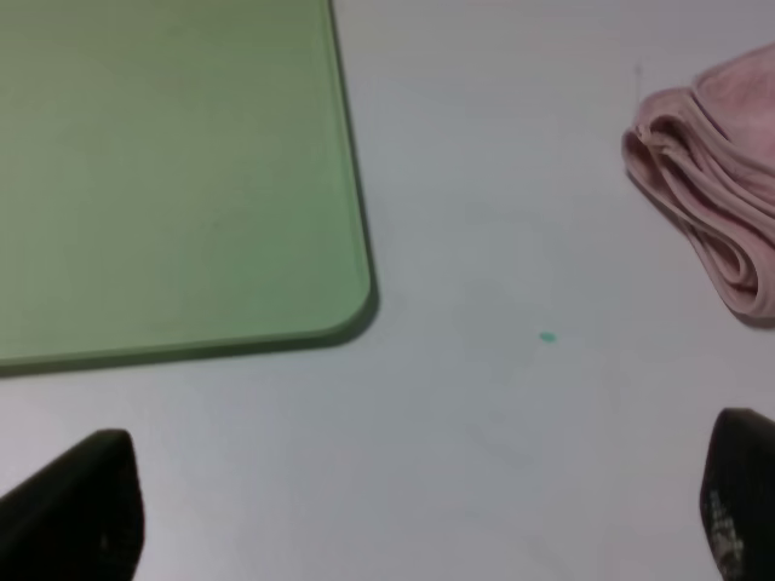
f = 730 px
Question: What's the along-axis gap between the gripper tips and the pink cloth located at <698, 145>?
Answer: 33.0 cm.

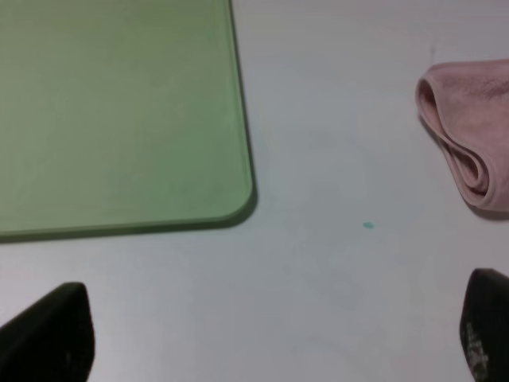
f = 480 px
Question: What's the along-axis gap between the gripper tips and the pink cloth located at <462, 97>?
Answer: 36.3 cm.

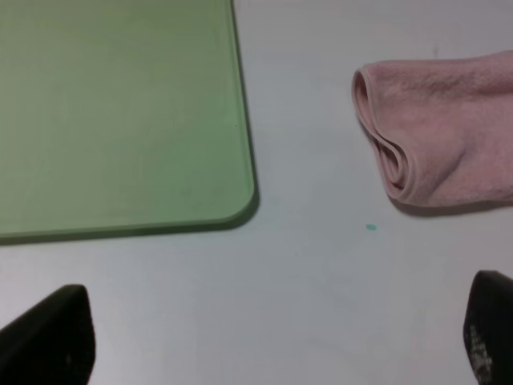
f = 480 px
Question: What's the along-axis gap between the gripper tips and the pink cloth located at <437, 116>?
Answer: 36.1 cm.

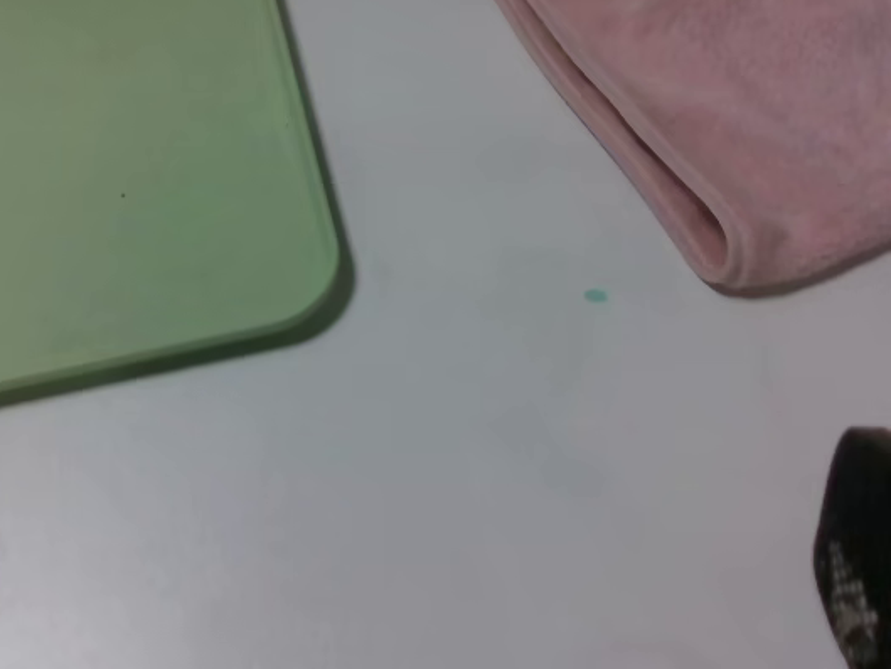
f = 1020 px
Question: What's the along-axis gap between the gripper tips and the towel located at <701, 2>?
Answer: 38.1 cm.

